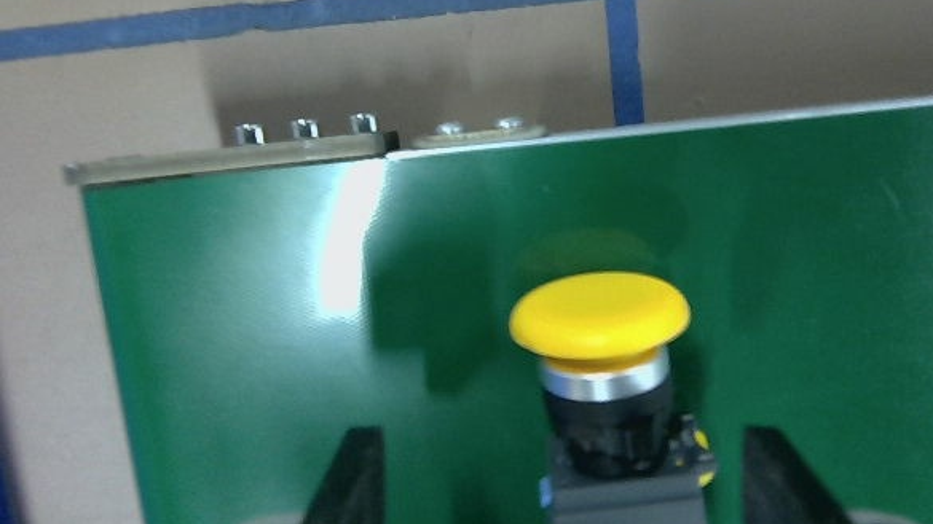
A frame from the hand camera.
> Using the camera on my hand, how far up or down is the yellow-capped button from where I point? Give it in inches. Leave out the unit. Positive means up.
1.1
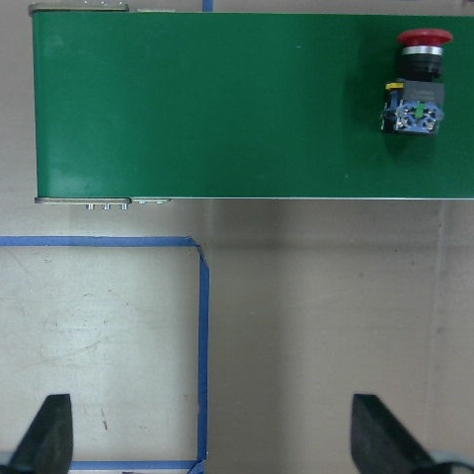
> Using the camera on my hand, how far up or down is the red button at pixel column 417, row 83 from where I point? Give it in inches. Leave out the unit. Positive means up.
6.2
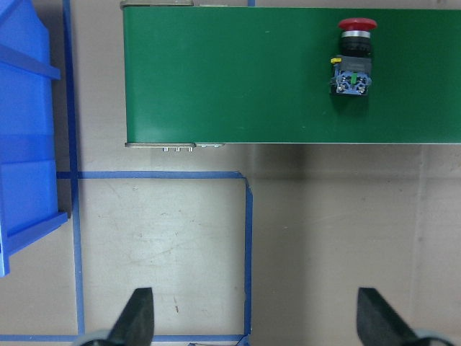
> Using the camera on my hand, how far up or down is the red-capped button at pixel column 353, row 63 from where I point? Give it in inches. Leave out the unit. Positive means up.
6.1
